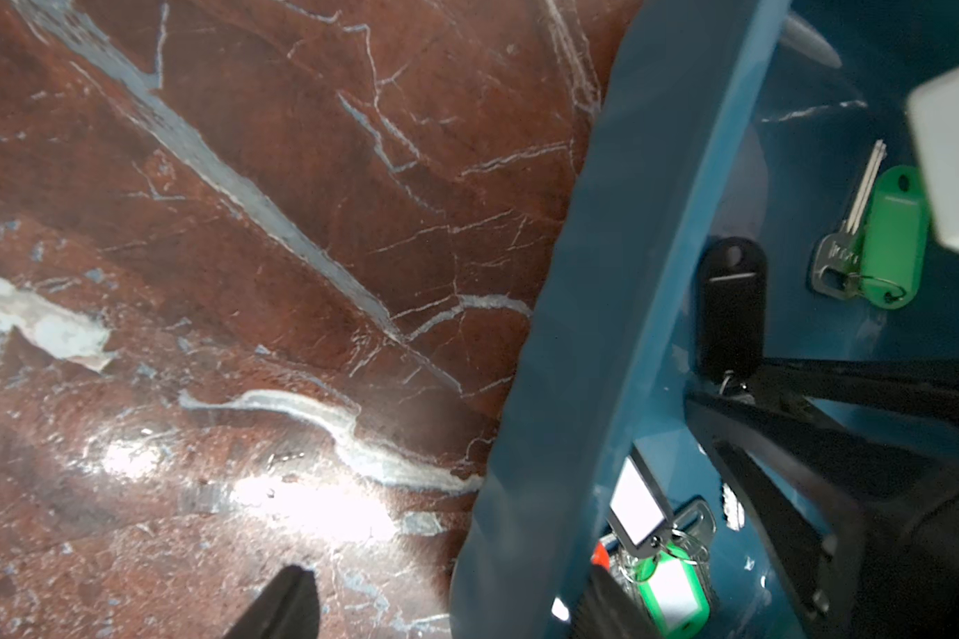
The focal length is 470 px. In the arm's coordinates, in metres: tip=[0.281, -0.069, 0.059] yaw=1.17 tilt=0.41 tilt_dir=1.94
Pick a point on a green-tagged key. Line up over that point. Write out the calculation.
Green-tagged key: at (896, 227)
Going straight down, the gripper lands at: (392, 472)
Error right in the image ≈ 0.181 m
Error up in the image ≈ 0.068 m
Image right, in the arm's axes = (cos(yaw), sin(yaw)) = (cos(1.17), sin(1.17)) = (0.390, 0.921)
Image up, in the arm's axes = (-sin(yaw), cos(yaw)) = (-0.921, 0.390)
Move = error right × image right + error up × image up = 0.181 × (0.390, 0.921) + 0.068 × (-0.921, 0.390) = (0.008, 0.193) m
Target = tip + move = (0.281, -0.069) + (0.008, 0.193) = (0.289, 0.124) m
Length of the move = √(0.008² + 0.193²) = 0.193 m
Already lined up (within 0.02 m)? 0.193 ≥ 0.02, so no
